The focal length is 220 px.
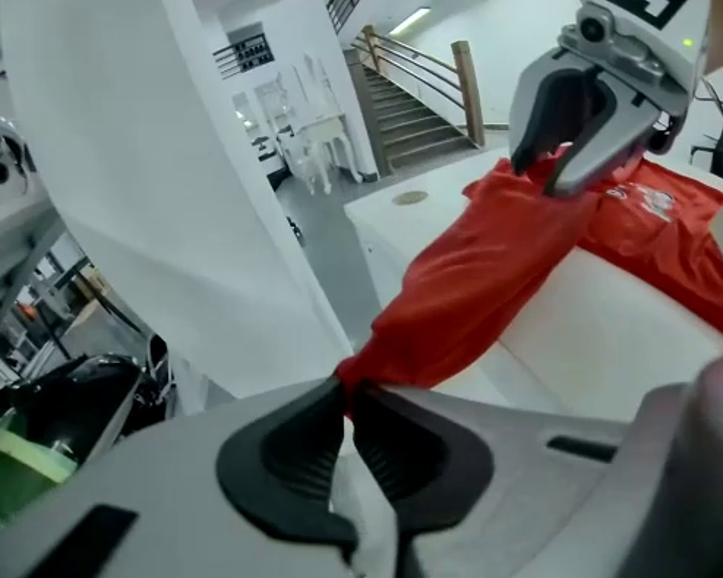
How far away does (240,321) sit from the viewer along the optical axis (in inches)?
10.26

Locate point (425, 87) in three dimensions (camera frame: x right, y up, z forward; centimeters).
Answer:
(102.6, 303.7, 254.5)

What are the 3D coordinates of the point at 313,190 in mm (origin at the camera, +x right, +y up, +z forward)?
(-558, 1165, 2427)

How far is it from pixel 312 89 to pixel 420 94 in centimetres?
177.6

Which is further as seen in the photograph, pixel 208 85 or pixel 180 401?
pixel 180 401

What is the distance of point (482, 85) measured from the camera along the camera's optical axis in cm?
259.4

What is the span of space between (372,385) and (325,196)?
2427 mm

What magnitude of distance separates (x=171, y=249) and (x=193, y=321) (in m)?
0.100

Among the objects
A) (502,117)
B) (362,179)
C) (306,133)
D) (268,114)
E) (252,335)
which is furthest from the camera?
(268,114)

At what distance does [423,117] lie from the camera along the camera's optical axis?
2.524m

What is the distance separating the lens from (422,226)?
10.59 inches

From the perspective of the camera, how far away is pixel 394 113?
100.45 inches

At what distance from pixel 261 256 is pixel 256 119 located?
19.116ft

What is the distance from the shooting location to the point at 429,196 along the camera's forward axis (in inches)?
12.79

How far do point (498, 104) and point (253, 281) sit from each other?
4.485 m

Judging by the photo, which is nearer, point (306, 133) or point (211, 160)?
point (211, 160)

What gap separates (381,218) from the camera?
1.031 ft

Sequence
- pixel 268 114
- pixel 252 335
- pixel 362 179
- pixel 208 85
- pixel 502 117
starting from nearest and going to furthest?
pixel 208 85, pixel 252 335, pixel 362 179, pixel 502 117, pixel 268 114

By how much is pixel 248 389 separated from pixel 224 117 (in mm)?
403

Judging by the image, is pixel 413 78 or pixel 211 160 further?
pixel 413 78

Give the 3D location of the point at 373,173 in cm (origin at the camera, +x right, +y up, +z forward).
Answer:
(14.2, 121.1, 213.7)

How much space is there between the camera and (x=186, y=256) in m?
0.193

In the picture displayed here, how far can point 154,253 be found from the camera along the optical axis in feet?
0.581
